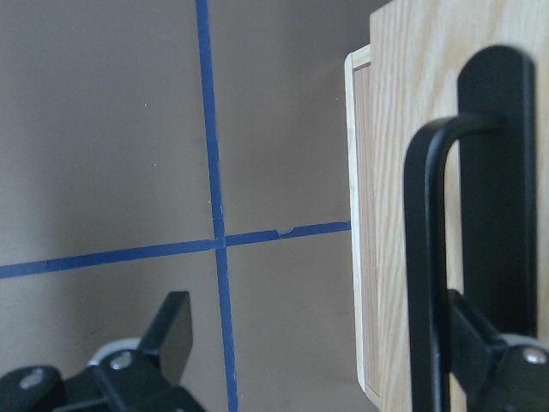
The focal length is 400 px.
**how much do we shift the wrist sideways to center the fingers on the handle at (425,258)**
3.6 cm right, roughly.

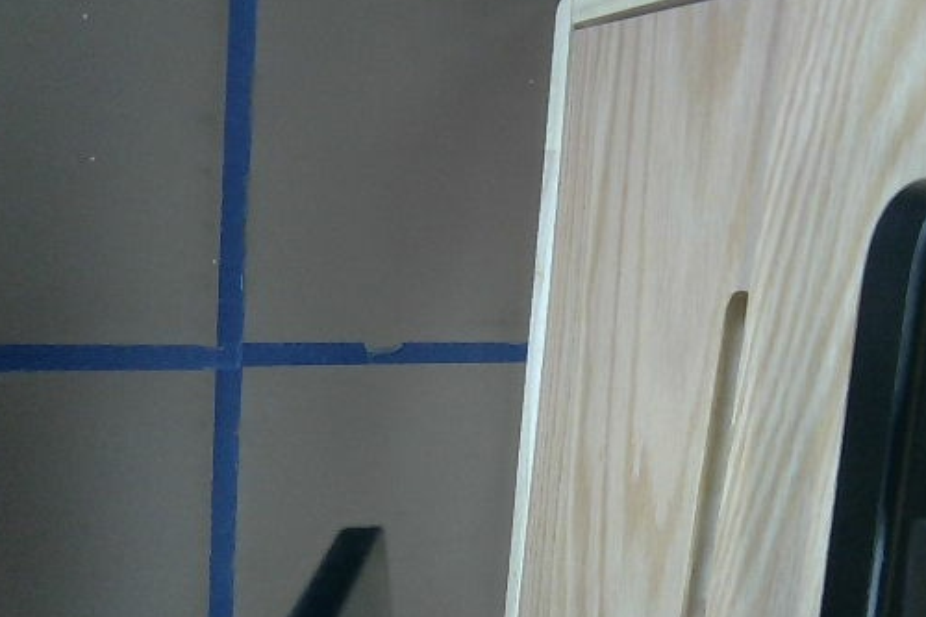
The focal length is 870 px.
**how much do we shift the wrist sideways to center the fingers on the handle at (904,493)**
5.2 cm right, roughly.

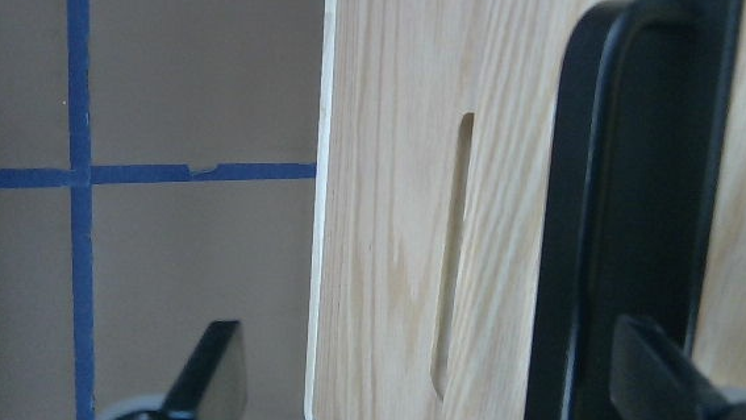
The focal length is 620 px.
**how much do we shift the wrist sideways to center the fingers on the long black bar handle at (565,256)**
3.3 cm right, roughly.

